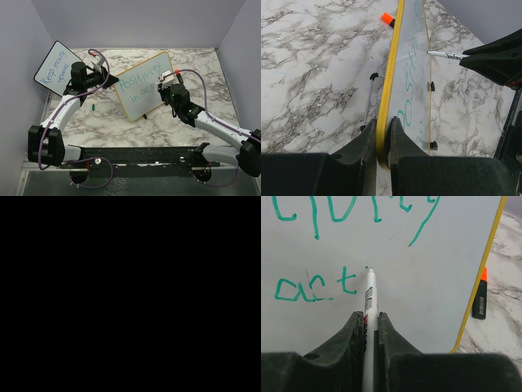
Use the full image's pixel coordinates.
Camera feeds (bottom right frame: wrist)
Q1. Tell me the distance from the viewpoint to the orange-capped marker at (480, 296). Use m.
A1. 0.382 m

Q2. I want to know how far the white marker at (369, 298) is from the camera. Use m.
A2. 0.154 m

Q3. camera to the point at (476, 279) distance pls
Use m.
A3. 0.243 m

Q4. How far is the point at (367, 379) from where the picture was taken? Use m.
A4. 0.102 m

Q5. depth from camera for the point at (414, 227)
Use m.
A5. 0.192 m

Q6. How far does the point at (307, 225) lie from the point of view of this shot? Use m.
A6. 0.167 m

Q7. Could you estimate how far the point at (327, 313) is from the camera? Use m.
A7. 0.216 m

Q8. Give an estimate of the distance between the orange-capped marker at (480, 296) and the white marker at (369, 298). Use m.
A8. 0.290 m

